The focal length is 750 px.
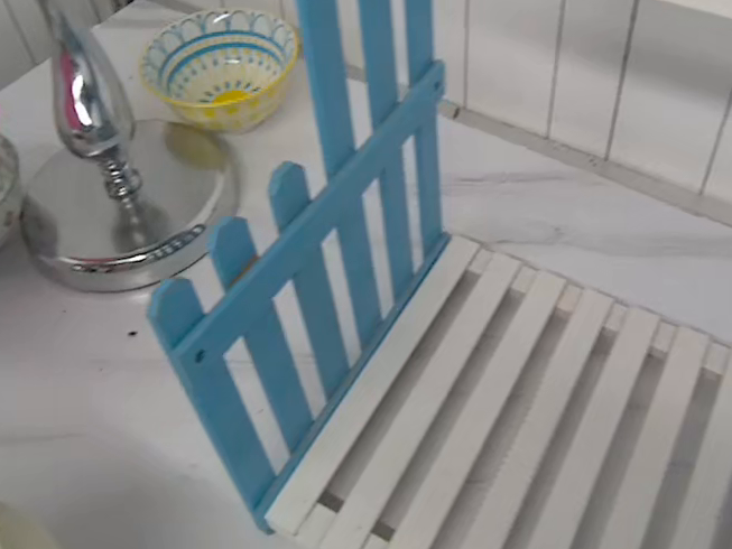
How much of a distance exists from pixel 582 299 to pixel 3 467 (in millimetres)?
354

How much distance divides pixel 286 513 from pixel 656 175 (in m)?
0.374

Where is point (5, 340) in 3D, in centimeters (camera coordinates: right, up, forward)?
(-23.0, -4.0, 52.1)

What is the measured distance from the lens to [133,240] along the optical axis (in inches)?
21.45

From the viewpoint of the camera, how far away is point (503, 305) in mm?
486

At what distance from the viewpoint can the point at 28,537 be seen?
12.54 inches

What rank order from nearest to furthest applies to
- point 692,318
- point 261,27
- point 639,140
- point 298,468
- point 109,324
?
point 298,468 < point 692,318 < point 109,324 < point 639,140 < point 261,27

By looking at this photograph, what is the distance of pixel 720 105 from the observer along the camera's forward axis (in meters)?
0.506

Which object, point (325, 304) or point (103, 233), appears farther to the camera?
point (103, 233)

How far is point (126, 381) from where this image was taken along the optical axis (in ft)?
1.599

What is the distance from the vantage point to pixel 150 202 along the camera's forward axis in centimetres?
56.5

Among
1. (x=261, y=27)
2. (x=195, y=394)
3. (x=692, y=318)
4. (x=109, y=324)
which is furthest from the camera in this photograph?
(x=261, y=27)

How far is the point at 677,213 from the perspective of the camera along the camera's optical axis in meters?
0.528

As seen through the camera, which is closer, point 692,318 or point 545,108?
point 692,318

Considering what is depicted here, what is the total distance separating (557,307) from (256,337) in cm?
21.5

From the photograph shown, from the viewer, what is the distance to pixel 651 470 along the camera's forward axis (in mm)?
394

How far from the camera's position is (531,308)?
0.471 metres

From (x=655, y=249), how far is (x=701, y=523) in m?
0.197

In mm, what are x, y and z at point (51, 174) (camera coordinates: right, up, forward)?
(-229, 70, 592)

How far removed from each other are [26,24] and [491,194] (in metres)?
0.478

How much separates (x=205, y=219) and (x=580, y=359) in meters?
0.276

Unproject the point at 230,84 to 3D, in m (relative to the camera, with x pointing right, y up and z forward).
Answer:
(-0.110, 0.149, 0.651)

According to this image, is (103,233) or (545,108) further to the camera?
(545,108)
